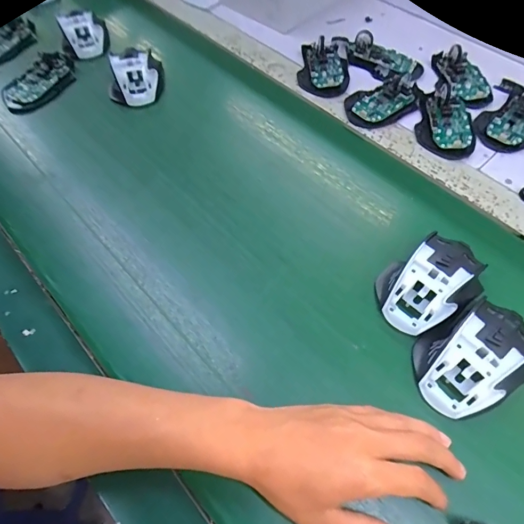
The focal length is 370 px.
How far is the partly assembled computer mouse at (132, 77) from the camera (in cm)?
52.2
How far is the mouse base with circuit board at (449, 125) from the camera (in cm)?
48.9
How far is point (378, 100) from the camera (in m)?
0.497
